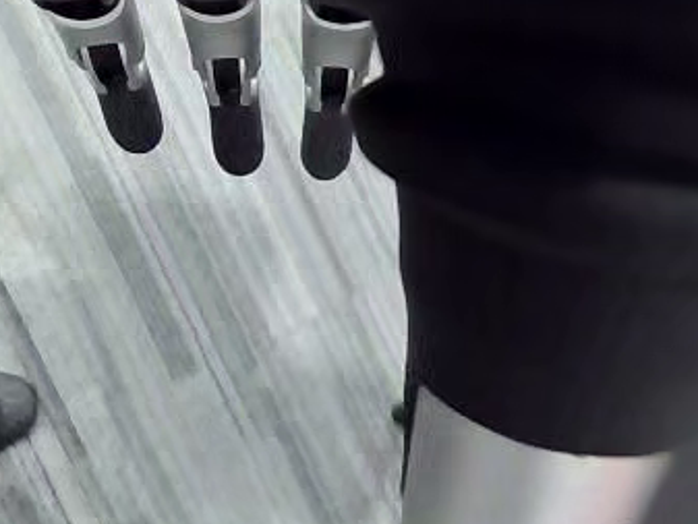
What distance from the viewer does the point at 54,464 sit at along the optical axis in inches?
23.07

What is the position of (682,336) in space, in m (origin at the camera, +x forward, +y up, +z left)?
(0.058, -0.007, -0.031)

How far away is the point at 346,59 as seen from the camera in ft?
0.493

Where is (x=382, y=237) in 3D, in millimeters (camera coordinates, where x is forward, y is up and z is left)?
(747, 30, -40)

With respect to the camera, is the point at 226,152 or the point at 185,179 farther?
the point at 185,179

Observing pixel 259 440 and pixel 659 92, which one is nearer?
pixel 659 92

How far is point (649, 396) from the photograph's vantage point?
0.203ft

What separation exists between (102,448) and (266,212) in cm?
28.8

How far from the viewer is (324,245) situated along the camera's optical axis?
0.716m

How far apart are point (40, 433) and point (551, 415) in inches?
24.41

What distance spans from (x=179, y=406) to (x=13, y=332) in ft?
0.555

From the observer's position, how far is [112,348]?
61.7cm

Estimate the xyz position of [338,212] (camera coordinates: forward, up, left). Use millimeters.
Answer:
(728, 58, 12)

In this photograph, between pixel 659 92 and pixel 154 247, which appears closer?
pixel 659 92

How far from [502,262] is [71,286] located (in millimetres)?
622

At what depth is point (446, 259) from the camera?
0.203ft

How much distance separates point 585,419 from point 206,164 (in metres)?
0.648

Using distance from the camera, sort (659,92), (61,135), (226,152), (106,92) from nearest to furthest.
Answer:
(659,92) < (106,92) < (226,152) < (61,135)

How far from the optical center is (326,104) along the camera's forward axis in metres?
0.170

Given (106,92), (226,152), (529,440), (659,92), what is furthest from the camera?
(226,152)

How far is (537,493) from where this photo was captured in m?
0.068

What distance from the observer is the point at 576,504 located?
0.219 feet

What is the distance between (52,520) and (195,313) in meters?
0.227
